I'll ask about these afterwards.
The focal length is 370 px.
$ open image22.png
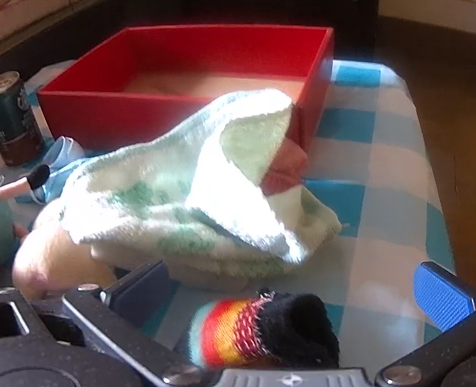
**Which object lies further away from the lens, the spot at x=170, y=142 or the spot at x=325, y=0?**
The spot at x=325, y=0

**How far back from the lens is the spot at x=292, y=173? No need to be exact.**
About 10 inches

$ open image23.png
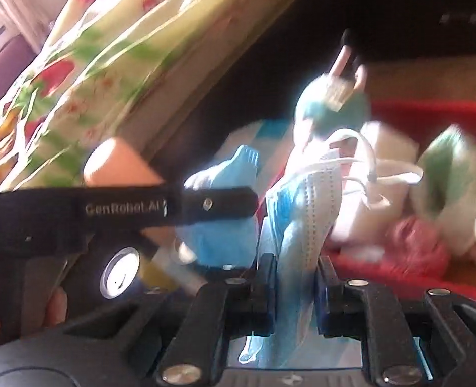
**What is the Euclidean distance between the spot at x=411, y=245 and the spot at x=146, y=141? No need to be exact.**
About 17 inches

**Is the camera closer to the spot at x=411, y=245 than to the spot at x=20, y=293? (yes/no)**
No

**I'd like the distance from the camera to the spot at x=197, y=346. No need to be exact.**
About 3 inches

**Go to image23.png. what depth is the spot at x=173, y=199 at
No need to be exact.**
About 6 inches

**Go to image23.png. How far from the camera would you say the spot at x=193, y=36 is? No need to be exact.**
About 22 inches

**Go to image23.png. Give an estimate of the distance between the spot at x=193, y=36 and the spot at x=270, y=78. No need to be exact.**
About 8 inches

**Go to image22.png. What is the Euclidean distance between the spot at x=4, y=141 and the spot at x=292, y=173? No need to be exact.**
About 12 inches

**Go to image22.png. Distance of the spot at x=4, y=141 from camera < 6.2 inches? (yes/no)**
No

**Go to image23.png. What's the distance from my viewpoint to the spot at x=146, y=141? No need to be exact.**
About 23 inches

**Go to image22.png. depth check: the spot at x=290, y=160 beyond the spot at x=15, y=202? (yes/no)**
No

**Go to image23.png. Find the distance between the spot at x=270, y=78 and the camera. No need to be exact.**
About 27 inches

